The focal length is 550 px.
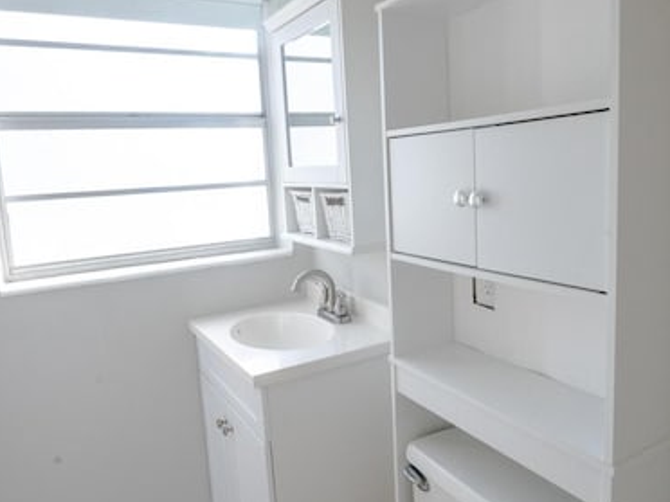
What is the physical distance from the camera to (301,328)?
2.06 meters

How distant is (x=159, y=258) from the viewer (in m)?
2.12

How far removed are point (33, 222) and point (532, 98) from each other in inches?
66.2

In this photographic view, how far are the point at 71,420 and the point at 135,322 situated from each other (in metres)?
0.38

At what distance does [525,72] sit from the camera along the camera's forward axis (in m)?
1.22

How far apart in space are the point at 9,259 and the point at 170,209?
576 millimetres

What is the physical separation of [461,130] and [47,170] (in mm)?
1513

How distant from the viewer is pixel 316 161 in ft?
6.05

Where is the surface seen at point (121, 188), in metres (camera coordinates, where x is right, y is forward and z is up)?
(-0.80, 2.08, 0.23)

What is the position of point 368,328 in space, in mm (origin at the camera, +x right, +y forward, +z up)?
(114, 1854, -263)

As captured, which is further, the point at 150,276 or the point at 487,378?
the point at 150,276

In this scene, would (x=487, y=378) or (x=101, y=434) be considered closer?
(x=487, y=378)

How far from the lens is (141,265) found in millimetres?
2083

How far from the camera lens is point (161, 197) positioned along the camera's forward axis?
2.15 meters

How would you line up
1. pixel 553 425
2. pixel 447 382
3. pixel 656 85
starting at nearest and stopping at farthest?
pixel 656 85, pixel 553 425, pixel 447 382

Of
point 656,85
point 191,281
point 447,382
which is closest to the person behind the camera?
point 656,85

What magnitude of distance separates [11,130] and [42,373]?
32.3 inches

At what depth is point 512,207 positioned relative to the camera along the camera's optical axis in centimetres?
102

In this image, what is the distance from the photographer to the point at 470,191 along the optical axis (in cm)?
110

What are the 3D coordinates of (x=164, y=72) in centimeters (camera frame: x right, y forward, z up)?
(-64, 211, 67)

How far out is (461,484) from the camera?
46.5 inches

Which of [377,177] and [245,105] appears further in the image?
[245,105]

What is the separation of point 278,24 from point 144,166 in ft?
2.38
